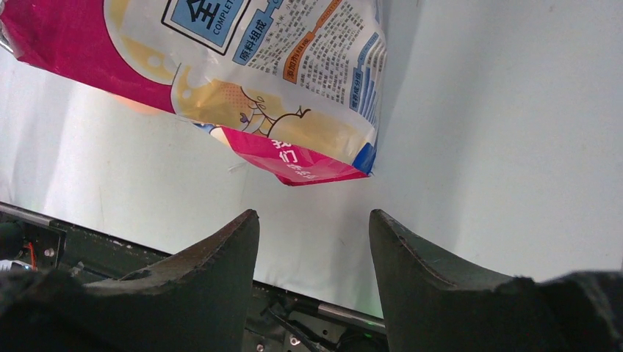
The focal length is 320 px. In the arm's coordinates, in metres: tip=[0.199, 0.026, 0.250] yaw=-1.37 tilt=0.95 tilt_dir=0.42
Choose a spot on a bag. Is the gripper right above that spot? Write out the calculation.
Bag: at (262, 67)
Going straight down, the gripper lands at: (374, 197)
Gap right in the image ≈ -0.044 m
Gap up in the image ≈ 0.089 m
Image right, in the arm's axes = (cos(yaw), sin(yaw)) = (cos(-1.37), sin(-1.37)) = (0.199, -0.980)
Image up, in the arm's axes = (-sin(yaw), cos(yaw)) = (0.980, 0.199)
Move = gap right × image right + gap up × image up = -0.044 × (0.199, -0.980) + 0.089 × (0.980, 0.199) = (0.078, 0.061) m
Target = tip + move = (0.199, 0.026) + (0.078, 0.061) = (0.277, 0.087) m
Length of the move = √(0.078² + 0.061²) = 0.099 m
Lined up (within 0.02 m)? 0.099 ≥ 0.02, so no
